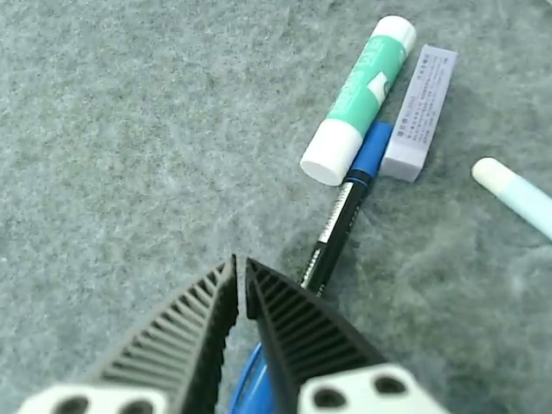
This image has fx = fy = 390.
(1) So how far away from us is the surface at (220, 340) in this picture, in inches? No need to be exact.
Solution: Approximately 4 in.
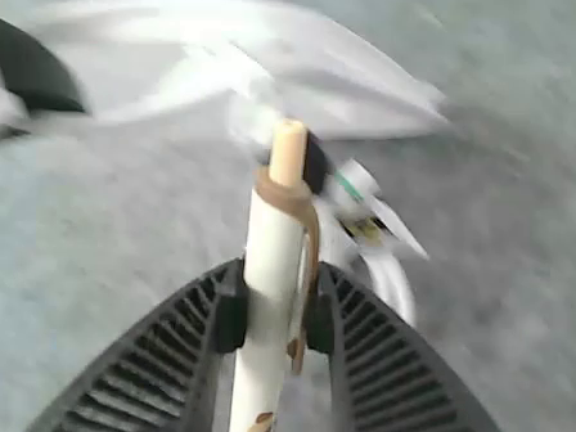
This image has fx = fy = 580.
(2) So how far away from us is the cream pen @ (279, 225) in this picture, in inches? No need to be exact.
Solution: Approximately 5 in.
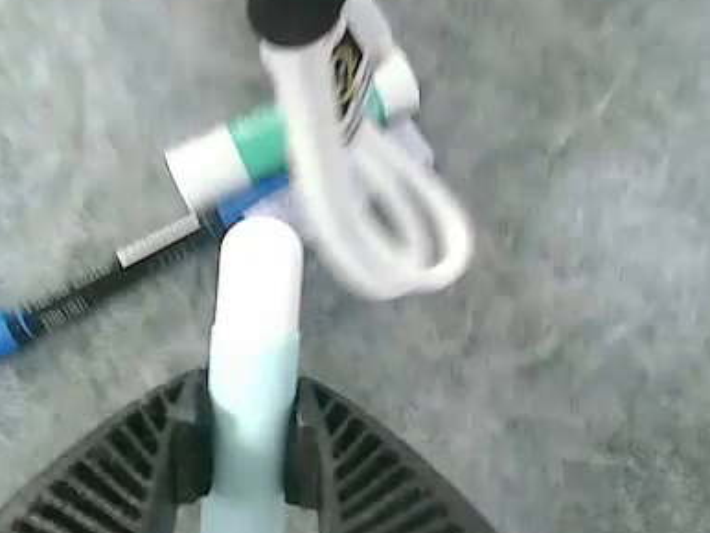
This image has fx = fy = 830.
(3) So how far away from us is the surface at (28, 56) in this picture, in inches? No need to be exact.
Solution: Approximately 12 in.
